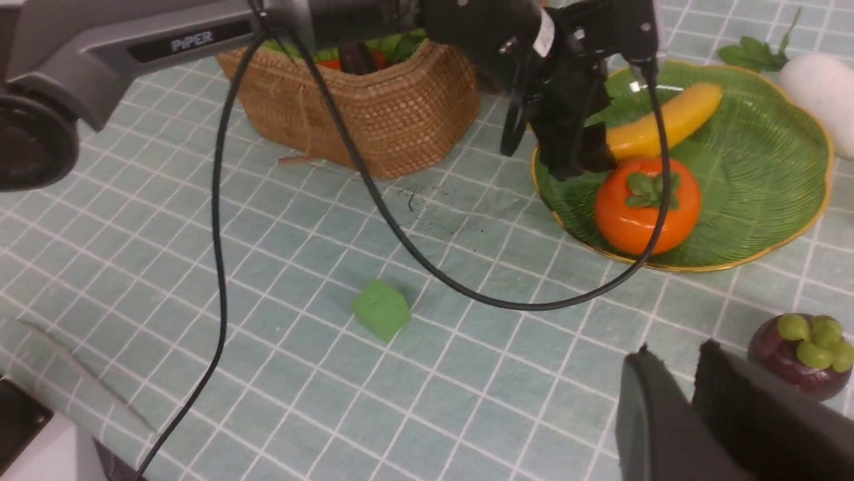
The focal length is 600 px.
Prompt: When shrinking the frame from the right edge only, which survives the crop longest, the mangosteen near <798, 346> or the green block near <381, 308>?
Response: The green block.

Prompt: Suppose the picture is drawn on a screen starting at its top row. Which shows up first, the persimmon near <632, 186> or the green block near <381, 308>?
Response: The persimmon.

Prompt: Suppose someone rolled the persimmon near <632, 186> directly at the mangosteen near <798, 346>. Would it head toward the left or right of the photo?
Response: Right.

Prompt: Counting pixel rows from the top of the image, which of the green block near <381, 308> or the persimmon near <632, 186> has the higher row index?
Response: The green block.

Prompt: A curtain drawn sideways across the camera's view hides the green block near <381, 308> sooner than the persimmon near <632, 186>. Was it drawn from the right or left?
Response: Left.

